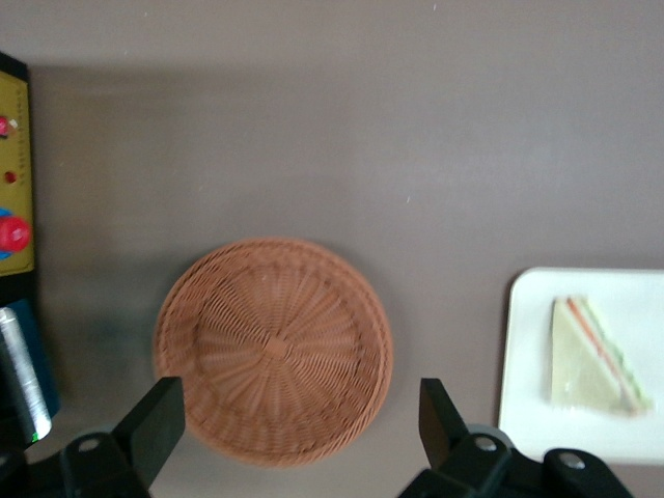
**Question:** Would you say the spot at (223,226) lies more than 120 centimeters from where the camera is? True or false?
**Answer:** false

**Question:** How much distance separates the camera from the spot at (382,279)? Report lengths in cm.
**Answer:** approx. 53 centimeters

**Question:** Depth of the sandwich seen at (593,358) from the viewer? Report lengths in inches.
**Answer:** approx. 21 inches

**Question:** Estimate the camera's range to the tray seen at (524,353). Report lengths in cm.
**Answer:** approx. 54 centimeters

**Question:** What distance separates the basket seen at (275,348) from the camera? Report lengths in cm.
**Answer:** approx. 52 centimeters

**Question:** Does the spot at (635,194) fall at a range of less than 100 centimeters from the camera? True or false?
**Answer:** true

